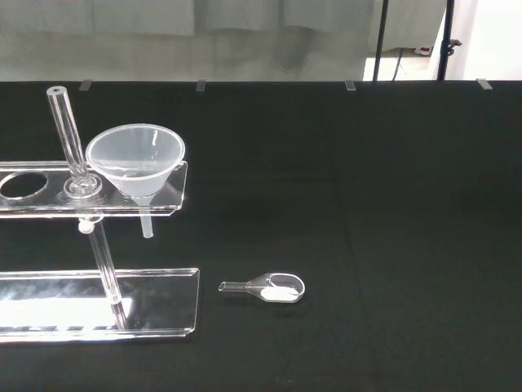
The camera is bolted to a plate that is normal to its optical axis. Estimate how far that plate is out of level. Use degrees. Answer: 50
